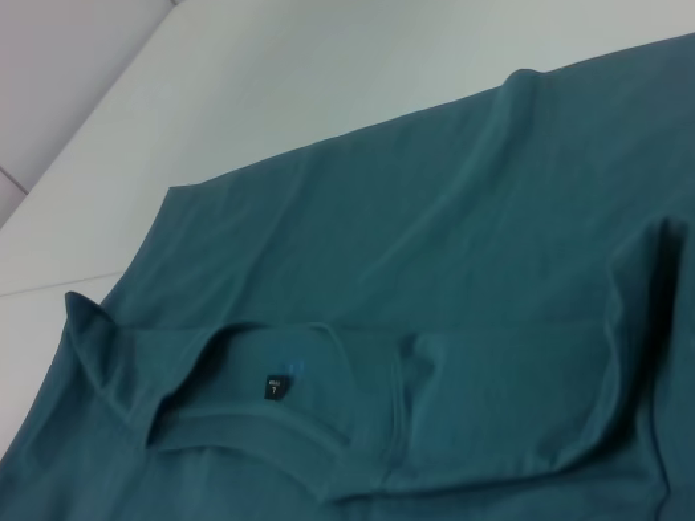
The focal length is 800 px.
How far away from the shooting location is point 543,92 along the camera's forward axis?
50.9 centimetres

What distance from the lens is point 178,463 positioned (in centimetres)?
46.3

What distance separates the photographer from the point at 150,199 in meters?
0.784

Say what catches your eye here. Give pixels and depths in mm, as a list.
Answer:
- folded shirt (482, 273): 427 mm

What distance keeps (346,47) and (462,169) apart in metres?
0.301

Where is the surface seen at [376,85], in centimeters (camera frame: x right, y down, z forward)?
(2.4, -14.5, 66.8)

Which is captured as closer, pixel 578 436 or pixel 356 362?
pixel 578 436

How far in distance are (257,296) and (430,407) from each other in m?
0.198

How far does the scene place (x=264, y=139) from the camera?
72.2cm

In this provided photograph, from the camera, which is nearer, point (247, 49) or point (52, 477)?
point (52, 477)

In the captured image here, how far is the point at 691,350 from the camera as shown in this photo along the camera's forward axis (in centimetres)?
28.6

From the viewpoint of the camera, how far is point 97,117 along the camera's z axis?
1.089 meters

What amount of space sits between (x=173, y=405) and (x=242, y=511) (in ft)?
0.363

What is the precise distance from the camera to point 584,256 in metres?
0.393

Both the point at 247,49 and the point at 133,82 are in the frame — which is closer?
the point at 247,49

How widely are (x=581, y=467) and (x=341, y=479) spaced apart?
117 millimetres

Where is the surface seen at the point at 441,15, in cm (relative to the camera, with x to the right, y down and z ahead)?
(8.0, -20.9, 68.7)

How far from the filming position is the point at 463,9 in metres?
0.670
